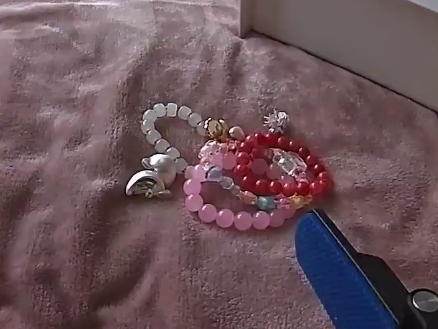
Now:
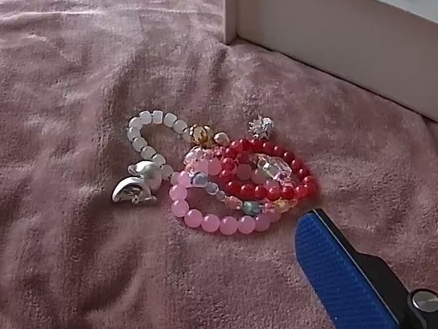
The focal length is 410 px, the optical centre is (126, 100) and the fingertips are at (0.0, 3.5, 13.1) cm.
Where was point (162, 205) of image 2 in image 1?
[176, 199]
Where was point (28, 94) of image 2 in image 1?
[41, 85]
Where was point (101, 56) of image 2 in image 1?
[115, 47]
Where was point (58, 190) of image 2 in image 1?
[71, 182]
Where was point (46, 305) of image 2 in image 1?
[57, 300]
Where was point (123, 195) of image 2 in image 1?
[137, 189]
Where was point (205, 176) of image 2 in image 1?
[220, 170]
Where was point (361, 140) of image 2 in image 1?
[376, 137]
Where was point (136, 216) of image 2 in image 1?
[149, 210]
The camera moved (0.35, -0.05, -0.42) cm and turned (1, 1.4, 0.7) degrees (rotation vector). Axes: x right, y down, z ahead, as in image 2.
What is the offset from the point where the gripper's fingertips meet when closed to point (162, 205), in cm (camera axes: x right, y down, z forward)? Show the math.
Same point in image 1: (176, 199)
Lens distortion: small
Without the rotation = (176, 199) rotated by (-1, -1.4, -0.7) degrees = (167, 206)
Parallax in x = 167 − 162 = 5 px, too small to triangulate
Estimated depth ≈ 26.9 cm
Right of the camera = (x − centre x) × depth / focal length = (162 − 126) × 26.9 / 410 = 2.4 cm
Down from the camera = (y − centre y) × depth / focal length = (205 − 100) × 26.9 / 410 = 6.9 cm
Offset = (right, down, depth) − fingertips = (2.4, 6.9, 26.9) − (0.0, 3.5, 13.1) = (2.4, 3.4, 13.8) cm
If I closed now, would that point be between the fingertips? no
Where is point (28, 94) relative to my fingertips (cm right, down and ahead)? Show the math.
Same point in image 1: (41, 85)
Lens distortion: small
Without the rotation = (41, 85) rotated by (-1, -1.4, -0.7) degrees = (30, 93)
Parallax in x = 30 − 28 = 2 px, too small to triangulate
Estimated depth ≈ 35.3 cm
Right of the camera ≈ -8.6 cm
Down from the camera ≈ -0.6 cm
Offset = (right, down, depth) − fingertips = (-8.6, -0.6, 35.3) − (0.0, 3.5, 13.1) = (-8.6, -4.1, 22.2) cm
If I closed now, would that point be between the fingertips? no
